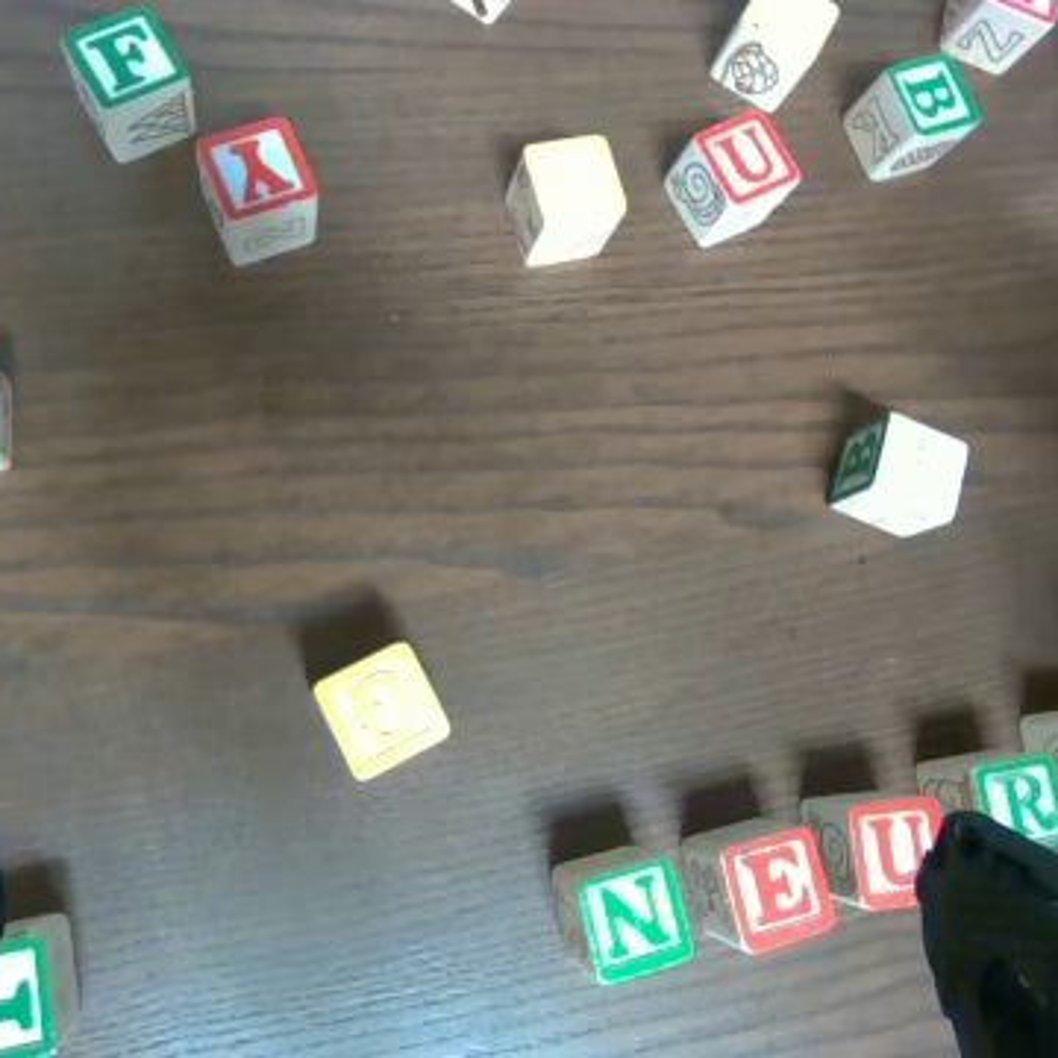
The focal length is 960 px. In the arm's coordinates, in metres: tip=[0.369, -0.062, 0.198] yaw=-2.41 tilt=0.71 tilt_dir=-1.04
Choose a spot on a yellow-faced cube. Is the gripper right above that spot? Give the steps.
Yellow-faced cube: at (383, 715)
Spot straight below the gripper: (328, 796)
Offset right in the picture ≈ 0.013 m
Offset up in the picture ≈ 0.023 m
Picture right, in the arm's axes = (cos(yaw), sin(yaw)) = (cos(-2.41), sin(-2.41)) = (-0.744, -0.668)
Picture up, in the arm's axes = (-sin(yaw), cos(yaw)) = (0.668, -0.744)
Move = offset right × picture right + offset up × picture up = 0.013 × (-0.744, -0.668) + 0.023 × (0.668, -0.744) = (0.006, -0.026) m
New position = tip + move = (0.369, -0.062) + (0.006, -0.026) = (0.375, -0.088) m
Distance to move = √(0.006² + (-0.026)²) = 0.027 m
Lined up (within 0.02 m)? 0.027 ≥ 0.02, so no
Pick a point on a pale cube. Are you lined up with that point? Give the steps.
Pale cube: at (906, 459)
Spot straight below the gripper: (328, 796)
Offset right in the picture ≈ 0.183 m
Offset up in the picture ≈ 0.110 m
Picture right, in the arm's axes = (cos(yaw), sin(yaw)) = (cos(-2.41), sin(-2.41)) = (-0.744, -0.668)
Picture up, in the arm's axes = (-sin(yaw), cos(yaw)) = (0.668, -0.744)
Move = offset right × picture right + offset up × picture up = 0.183 × (-0.744, -0.668) + 0.110 × (0.668, -0.744) = (-0.063, -0.204) m
New position = tip + move = (0.369, -0.062) + (-0.063, -0.204) = (0.306, -0.266) m
Distance to move = √((-0.063)² + (-0.204)²) = 0.214 m
Lined up (within 0.02 m)? 0.214 ≥ 0.02, so no
